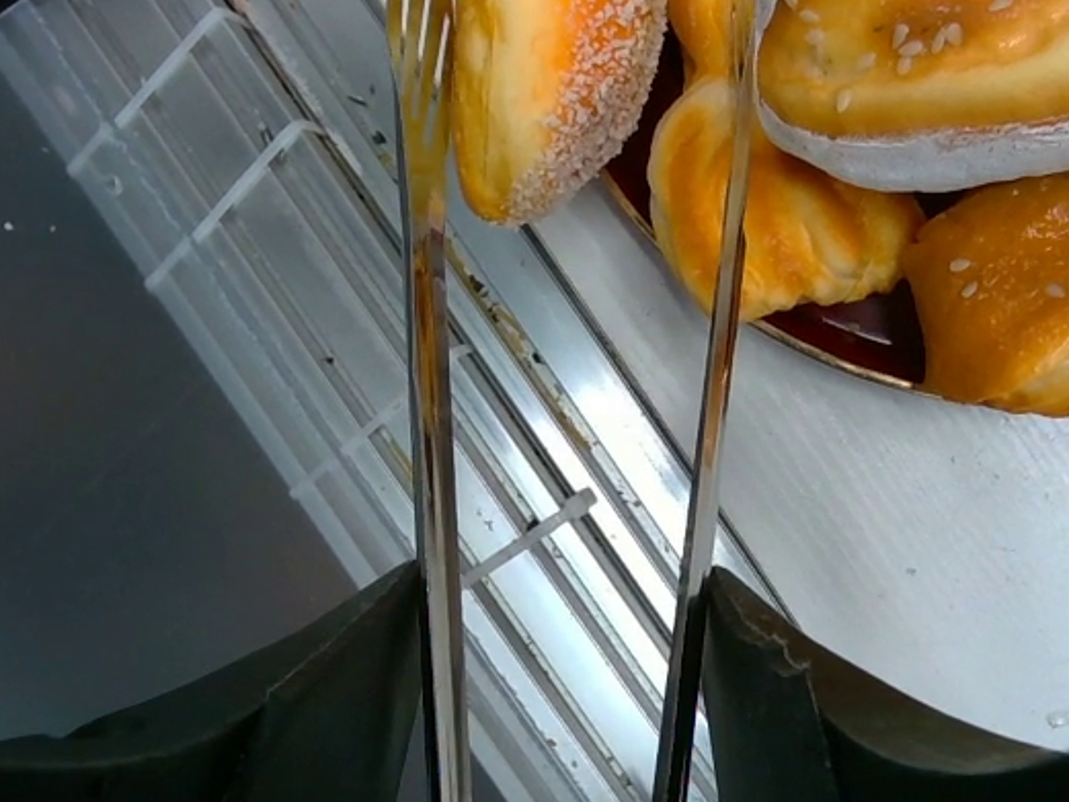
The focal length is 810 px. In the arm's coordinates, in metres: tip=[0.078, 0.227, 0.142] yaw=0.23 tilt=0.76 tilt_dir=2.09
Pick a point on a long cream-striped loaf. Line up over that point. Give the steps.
Long cream-striped loaf: pixel (1008, 72)
Spot straight below the gripper: (684, 478)
Gap right in the image ≈ 0.077 m
Gap up in the image ≈ 0.096 m
Image right, in the arm's axes = (cos(yaw), sin(yaw)) = (cos(0.23), sin(0.23)) = (0.974, 0.228)
Image up, in the arm's axes = (-sin(yaw), cos(yaw)) = (-0.228, 0.974)
Move = gap right × image right + gap up × image up = 0.077 × (0.974, 0.228) + 0.096 × (-0.228, 0.974) = (0.053, 0.111) m
Target = tip + move = (0.078, 0.227) + (0.053, 0.111) = (0.131, 0.338) m
Distance to move = √(0.053² + 0.111²) = 0.123 m
Already lined up (within 0.02 m)? 0.123 ≥ 0.02, so no
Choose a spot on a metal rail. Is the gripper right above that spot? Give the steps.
Metal rail: pixel (559, 544)
Spot straight below the gripper: (684, 478)
Gap right in the image ≈ -0.046 m
Gap up in the image ≈ -0.027 m
Image right, in the arm's axes = (cos(yaw), sin(yaw)) = (cos(0.23), sin(0.23)) = (0.974, 0.228)
Image up, in the arm's axes = (-sin(yaw), cos(yaw)) = (-0.228, 0.974)
Move = gap right × image right + gap up × image up = -0.046 × (0.974, 0.228) + (-0.027) × (-0.228, 0.974) = (-0.039, -0.037) m
Target = tip + move = (0.078, 0.227) + (-0.039, -0.037) = (0.039, 0.190) m
Distance to move = √((-0.039)² + (-0.037)²) = 0.054 m
Lined up (within 0.02 m)? 0.054 ≥ 0.02, so no
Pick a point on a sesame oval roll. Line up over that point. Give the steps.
Sesame oval roll: pixel (552, 81)
Spot straight below the gripper: (684, 478)
Gap right in the image ≈ -0.017 m
Gap up in the image ≈ 0.103 m
Image right, in the arm's axes = (cos(yaw), sin(yaw)) = (cos(0.23), sin(0.23)) = (0.974, 0.228)
Image up, in the arm's axes = (-sin(yaw), cos(yaw)) = (-0.228, 0.974)
Move = gap right × image right + gap up × image up = -0.017 × (0.974, 0.228) + 0.103 × (-0.228, 0.974) = (-0.040, 0.096) m
Target = tip + move = (0.078, 0.227) + (-0.040, 0.096) = (0.038, 0.323) m
Distance to move = √((-0.040)² + 0.096²) = 0.104 m
Already lined up (within 0.02 m)? 0.104 ≥ 0.02, so no
